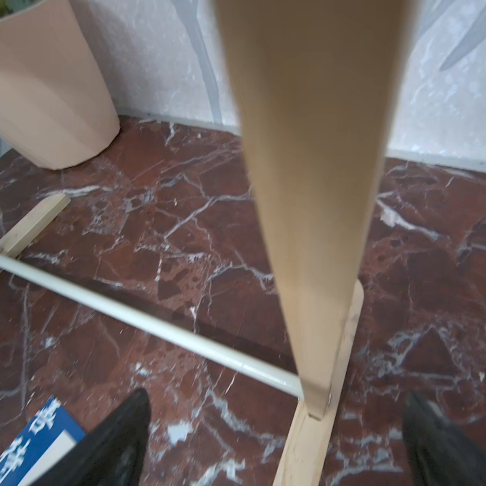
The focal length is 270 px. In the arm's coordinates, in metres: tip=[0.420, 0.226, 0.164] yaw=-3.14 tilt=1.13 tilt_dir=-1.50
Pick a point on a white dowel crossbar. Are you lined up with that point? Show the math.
White dowel crossbar: pixel (219, 353)
Going straight down, the gripper lands at: (299, 439)
Gap right in the image ≈ -0.066 m
Gap up in the image ≈ 0.057 m
Image right, in the arm's axes = (cos(yaw), sin(yaw)) = (cos(-3.14), sin(-3.14)) = (-1.000, -0.002)
Image up, in the arm's axes = (-sin(yaw), cos(yaw)) = (0.002, -1.000)
Move = gap right * image right + gap up * image up = -0.066 * (-1.000, -0.002) + 0.057 * (0.002, -1.000) = (0.066, -0.057) m
Goal = tip + move = (0.420, 0.226) + (0.066, -0.057) = (0.486, 0.169) m
Length of the move = sqrt(0.066^2 + (-0.057)^2) = 0.087 m
Lined up (within 0.02 m)? 0.087 >= 0.02, so no
